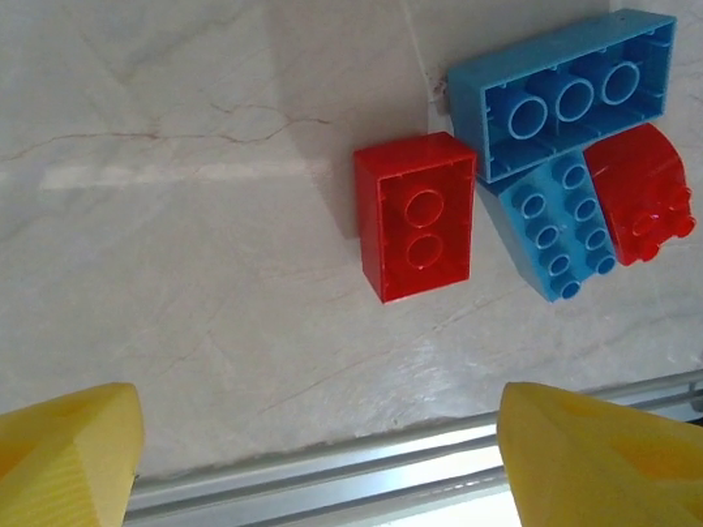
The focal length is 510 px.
Prompt: Which side of the blue brick at pixel (x=539, y=99), left or right from the camera's view, is farther from the red lego at pixel (x=415, y=181) for a hand to reach in?
Response: right

Prompt: Tapping the blue brick at pixel (x=539, y=99) on its left edge sends it which way, toward the centre or away from the centre of the image?
Response: away from the centre

Prompt: If the photo is revealed on screen with an upward wipe, which of the red lego at pixel (x=415, y=181) or the blue brick at pixel (x=539, y=99) shows up first?
Response: the red lego

Prompt: With a dark bar growing down from the image's top, would the blue brick at pixel (x=539, y=99) stay uncovered longer than the red lego at pixel (x=415, y=181)?
Response: no

